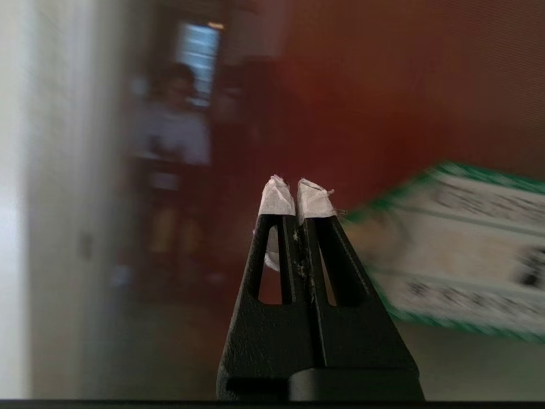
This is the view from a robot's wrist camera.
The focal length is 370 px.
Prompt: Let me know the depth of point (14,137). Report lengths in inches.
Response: Its depth is about 20.5in.

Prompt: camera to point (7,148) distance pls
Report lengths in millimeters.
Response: About 528mm.

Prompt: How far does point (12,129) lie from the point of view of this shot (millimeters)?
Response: Depth: 518mm.

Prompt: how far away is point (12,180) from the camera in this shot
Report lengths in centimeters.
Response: It's roughly 54.1cm from the lens.

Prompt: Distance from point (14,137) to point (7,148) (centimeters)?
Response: Around 2.4cm.

